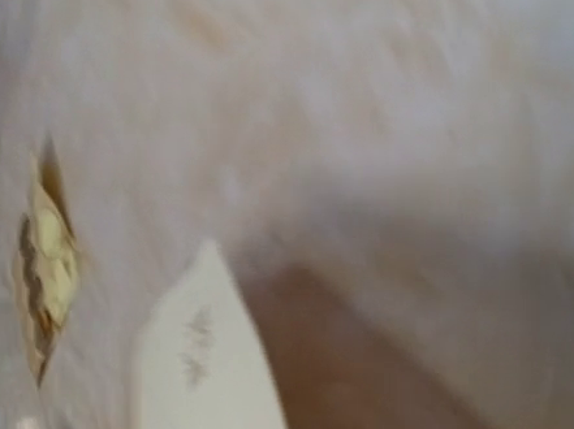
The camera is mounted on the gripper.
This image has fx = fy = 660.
depth of the spot at (491, 399) ... 0.146 meters
estimated depth of the spot at (526, 87) ... 0.143 meters
nearest pick (the spot at (113, 81), the spot at (490, 291)) ... The spot at (490, 291)
sensor-to-spot at (146, 31) distance ... 0.310 meters
estimated depth of the spot at (530, 96) ... 0.142 meters
estimated depth of the spot at (497, 156) ... 0.149 meters
